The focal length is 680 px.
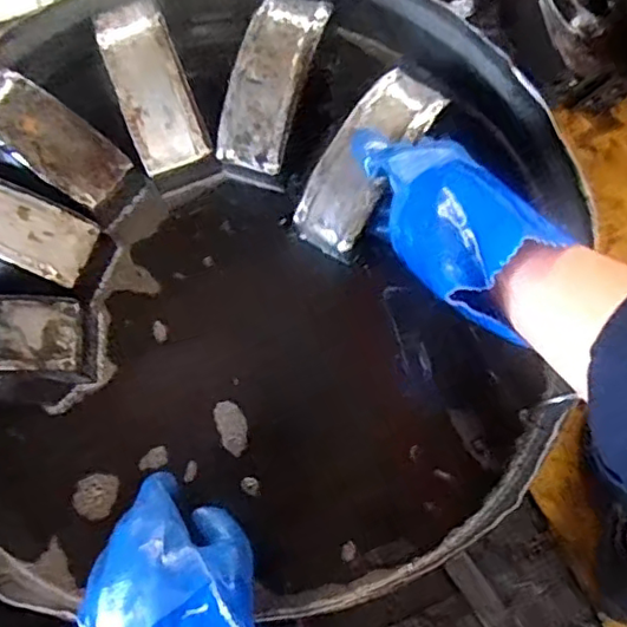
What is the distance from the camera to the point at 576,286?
390mm

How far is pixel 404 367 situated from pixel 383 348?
28mm

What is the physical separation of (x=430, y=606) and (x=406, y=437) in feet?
0.827

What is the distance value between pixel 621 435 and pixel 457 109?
397mm

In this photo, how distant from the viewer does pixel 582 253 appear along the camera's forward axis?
1.275 ft

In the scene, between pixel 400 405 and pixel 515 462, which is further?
pixel 400 405

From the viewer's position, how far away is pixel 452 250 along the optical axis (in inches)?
16.74

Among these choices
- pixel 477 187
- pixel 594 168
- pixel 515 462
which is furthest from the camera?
pixel 594 168

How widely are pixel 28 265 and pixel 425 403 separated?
1.240 feet

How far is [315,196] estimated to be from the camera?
55.7 cm

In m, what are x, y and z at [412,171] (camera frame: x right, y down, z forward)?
(0.070, -0.100, 0.487)

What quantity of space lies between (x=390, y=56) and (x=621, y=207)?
0.420 metres

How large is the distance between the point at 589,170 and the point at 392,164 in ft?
1.734

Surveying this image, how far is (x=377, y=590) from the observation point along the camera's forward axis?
0.510 metres

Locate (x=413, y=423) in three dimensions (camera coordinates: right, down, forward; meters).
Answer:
(0.099, 0.108, 0.662)

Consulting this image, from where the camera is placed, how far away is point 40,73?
621 mm

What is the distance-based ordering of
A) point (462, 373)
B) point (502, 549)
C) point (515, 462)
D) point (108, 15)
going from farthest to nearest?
point (502, 549) → point (462, 373) → point (108, 15) → point (515, 462)

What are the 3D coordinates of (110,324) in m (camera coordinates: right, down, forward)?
(-0.175, 0.010, 0.589)

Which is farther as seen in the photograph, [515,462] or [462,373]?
[462,373]

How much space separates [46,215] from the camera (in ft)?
1.804

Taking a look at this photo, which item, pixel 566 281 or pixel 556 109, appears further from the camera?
pixel 556 109

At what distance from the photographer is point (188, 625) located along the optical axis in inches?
15.65

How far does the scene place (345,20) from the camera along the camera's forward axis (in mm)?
659
